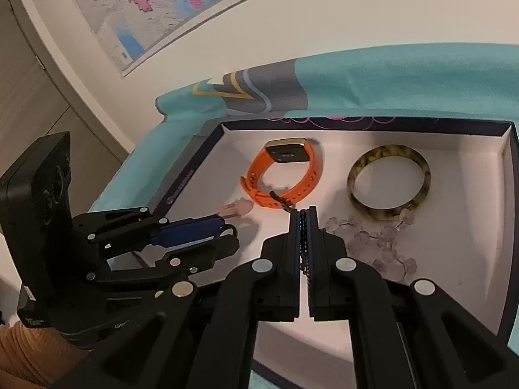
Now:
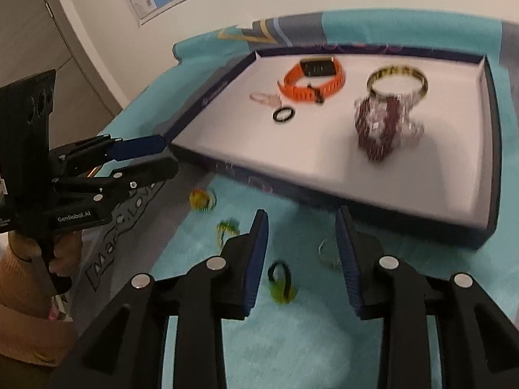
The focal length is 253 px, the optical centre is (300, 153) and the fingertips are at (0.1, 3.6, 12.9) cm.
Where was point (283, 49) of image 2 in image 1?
[251, 122]
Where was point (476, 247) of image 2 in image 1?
out of view
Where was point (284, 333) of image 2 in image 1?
out of view
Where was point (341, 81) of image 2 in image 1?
[316, 173]
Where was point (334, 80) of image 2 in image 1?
[307, 175]
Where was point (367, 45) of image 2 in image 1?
[347, 117]
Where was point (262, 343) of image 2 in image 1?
out of view
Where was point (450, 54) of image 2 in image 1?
[462, 123]
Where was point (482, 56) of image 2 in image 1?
[506, 123]
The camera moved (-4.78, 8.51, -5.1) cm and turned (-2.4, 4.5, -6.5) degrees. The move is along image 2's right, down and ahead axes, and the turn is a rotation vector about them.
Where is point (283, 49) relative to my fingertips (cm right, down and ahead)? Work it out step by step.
Same point in image 1: (251, 122)
Lens distortion: too large to triangulate
Depth ≈ 31.3 cm
Right of the camera ≈ -2.2 cm
Down from the camera ≈ -13.8 cm
From the fingertips = (right, down, depth) - fingertips = (-2.2, -13.8, 31.3) - (0.1, 3.6, 12.9) = (-2.3, -17.4, 18.4) cm
Between the fingers? no
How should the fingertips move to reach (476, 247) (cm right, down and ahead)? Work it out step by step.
Same point in image 1: out of view, so can't triangulate
Depth ≈ 11.0 cm
Right of the camera ≈ 9.9 cm
Down from the camera ≈ 5.3 cm
From the fingertips = (right, down, depth) - fingertips = (9.9, 5.3, 11.0) - (0.1, 3.6, 12.9) = (9.8, 1.7, -1.9) cm
Between the fingers? no
